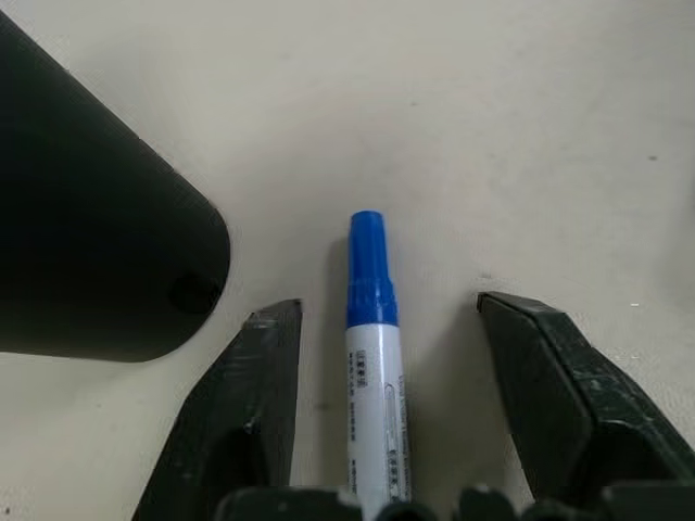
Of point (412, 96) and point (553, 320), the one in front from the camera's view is point (553, 320).
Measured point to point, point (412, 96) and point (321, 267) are 2.5 inches apart.
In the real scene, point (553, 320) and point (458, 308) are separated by 1.3 inches, point to point.
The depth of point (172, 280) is 4.4 inches.
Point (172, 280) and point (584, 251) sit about 4.2 inches from each other.
